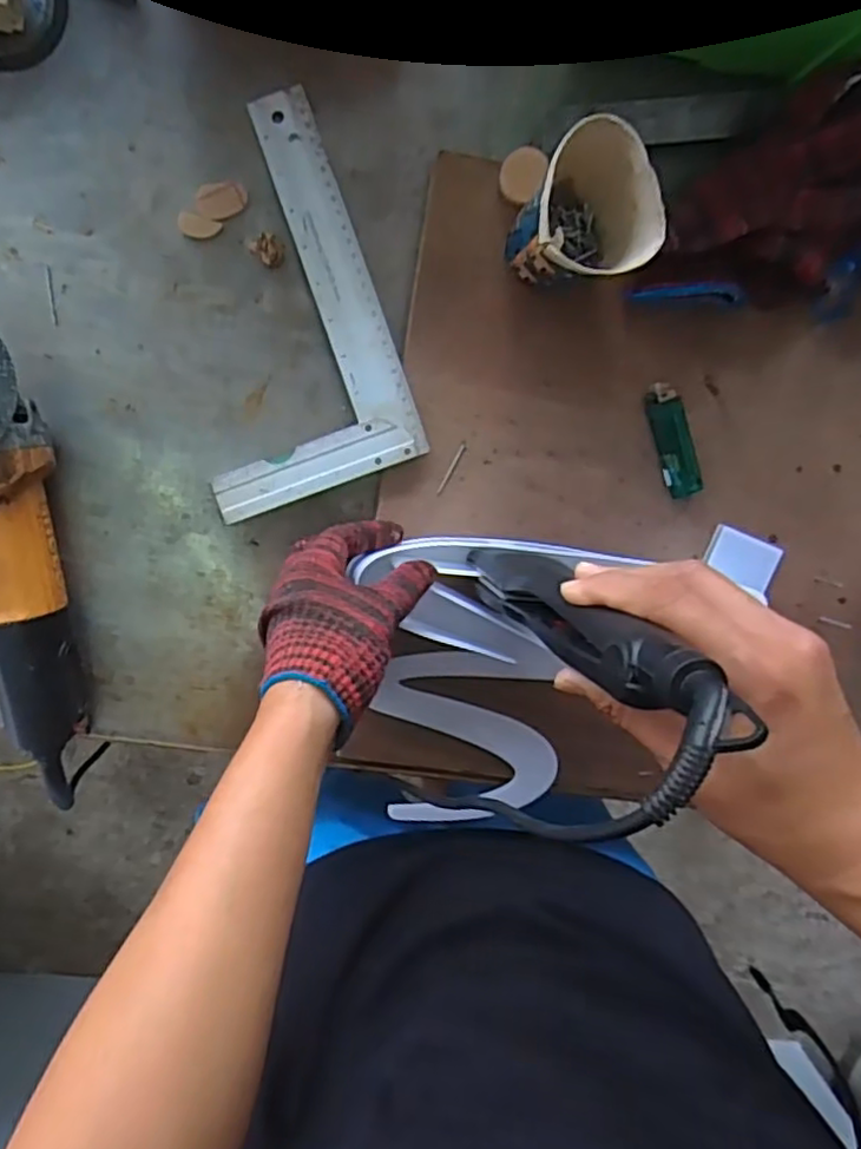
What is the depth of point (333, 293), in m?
0.49
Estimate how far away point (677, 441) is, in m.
0.52
